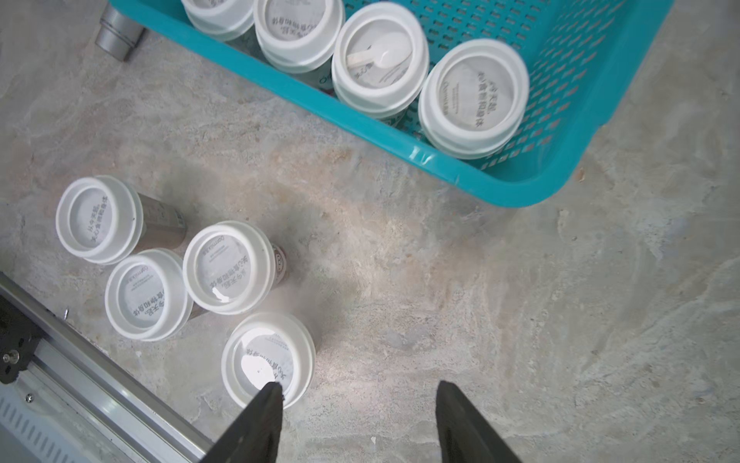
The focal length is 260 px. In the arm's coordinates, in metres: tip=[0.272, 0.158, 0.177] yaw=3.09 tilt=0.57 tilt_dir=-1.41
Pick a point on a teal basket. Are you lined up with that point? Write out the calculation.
Teal basket: pixel (582, 42)
Going straight down, the gripper lands at: (384, 313)
Gap right in the picture ≈ 0.142 m
Gap up in the picture ≈ 0.188 m
Picture right, in the arm's axes = (cos(yaw), sin(yaw)) = (cos(3.09), sin(3.09)) = (-0.999, 0.052)
Picture up, in the arm's axes = (-sin(yaw), cos(yaw)) = (-0.052, -0.999)
Move = gap right × picture right + gap up × picture up = 0.142 × (-0.999, 0.052) + 0.188 × (-0.052, -0.999) = (-0.152, -0.180) m
Target = tip + move = (0.272, 0.158) + (-0.152, -0.180) = (0.120, -0.022) m
Distance to move = √((-0.152)² + (-0.180)²) = 0.236 m
Lined up (within 0.02 m)? 0.236 ≥ 0.02, so no
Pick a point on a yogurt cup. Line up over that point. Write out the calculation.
Yogurt cup: pixel (474, 97)
Going straight down, the gripper lands at: (384, 313)
Gap right in the picture ≈ 0.069 m
Gap up in the picture ≈ 0.156 m
Picture right, in the arm's axes = (cos(yaw), sin(yaw)) = (cos(3.09), sin(3.09)) = (-0.999, 0.052)
Picture up, in the arm's axes = (-sin(yaw), cos(yaw)) = (-0.052, -0.999)
Move = gap right × picture right + gap up × picture up = 0.069 × (-0.999, 0.052) + 0.156 × (-0.052, -0.999) = (-0.077, -0.152) m
Target = tip + move = (0.272, 0.158) + (-0.077, -0.152) = (0.195, 0.006) m
Distance to move = √((-0.077)² + (-0.152)²) = 0.170 m
Lined up before moving (within 0.02 m)? 0.170 ≥ 0.02, so no
